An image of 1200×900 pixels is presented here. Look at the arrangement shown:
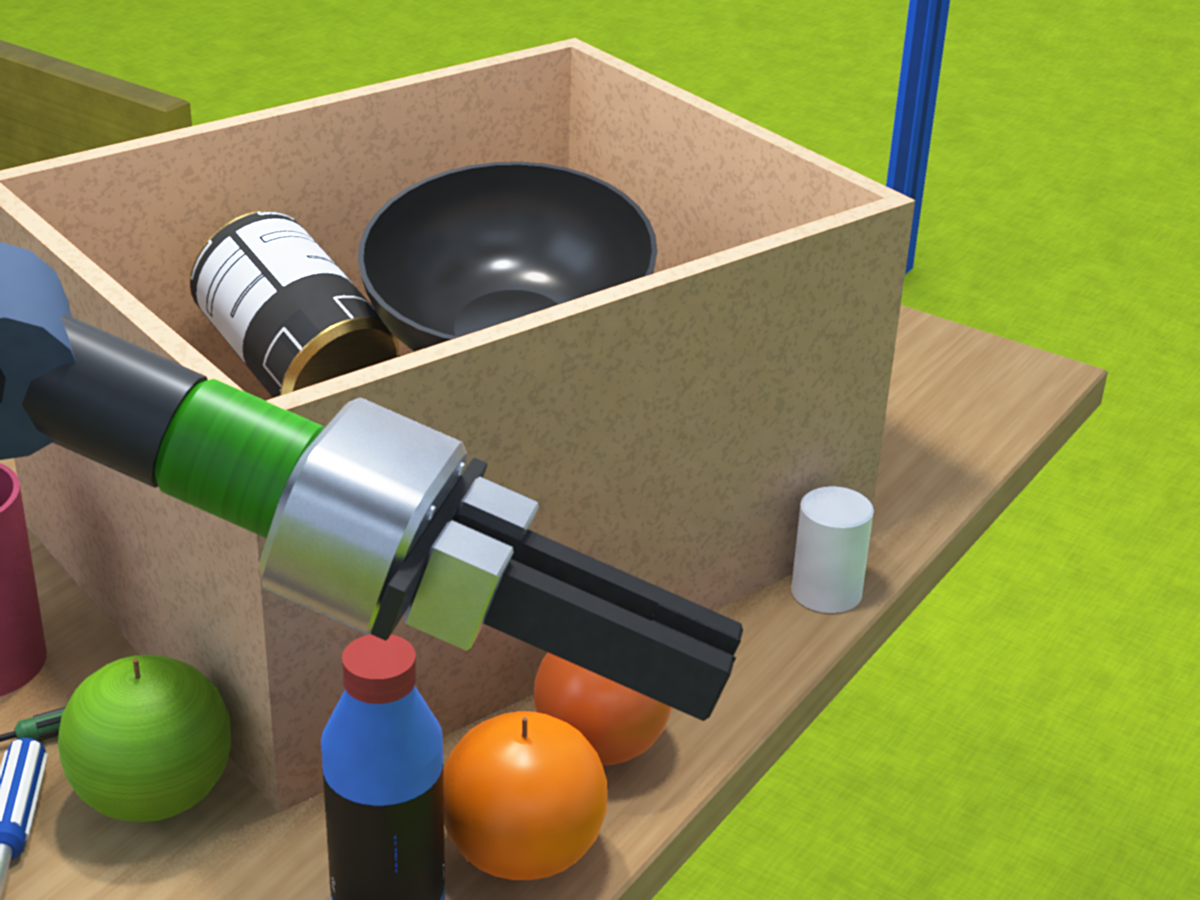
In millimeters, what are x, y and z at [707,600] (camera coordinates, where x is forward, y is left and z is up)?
(1019, -60, -84)

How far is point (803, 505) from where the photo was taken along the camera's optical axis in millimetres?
1011

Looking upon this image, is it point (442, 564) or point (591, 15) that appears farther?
point (591, 15)

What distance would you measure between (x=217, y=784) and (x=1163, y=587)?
170.7 centimetres

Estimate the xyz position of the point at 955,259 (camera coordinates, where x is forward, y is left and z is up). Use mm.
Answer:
(3132, -610, 327)

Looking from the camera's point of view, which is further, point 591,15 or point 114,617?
point 591,15

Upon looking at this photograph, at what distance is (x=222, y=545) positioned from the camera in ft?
2.719

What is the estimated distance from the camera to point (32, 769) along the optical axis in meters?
0.874

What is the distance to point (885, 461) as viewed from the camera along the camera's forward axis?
1.166 m

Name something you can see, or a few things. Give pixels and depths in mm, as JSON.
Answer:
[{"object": "bowl", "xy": [498, 248], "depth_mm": 1058}, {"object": "cylinder", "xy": [831, 549], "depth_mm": 1004}]

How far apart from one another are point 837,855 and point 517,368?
3.930 ft

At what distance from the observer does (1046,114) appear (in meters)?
3.719

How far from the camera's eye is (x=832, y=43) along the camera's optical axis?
4.036 m

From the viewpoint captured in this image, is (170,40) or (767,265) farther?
(170,40)

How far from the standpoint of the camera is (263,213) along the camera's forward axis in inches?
40.14

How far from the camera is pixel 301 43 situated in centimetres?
392.2

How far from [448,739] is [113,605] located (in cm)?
20.5

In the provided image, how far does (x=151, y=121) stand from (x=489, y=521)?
1658 millimetres
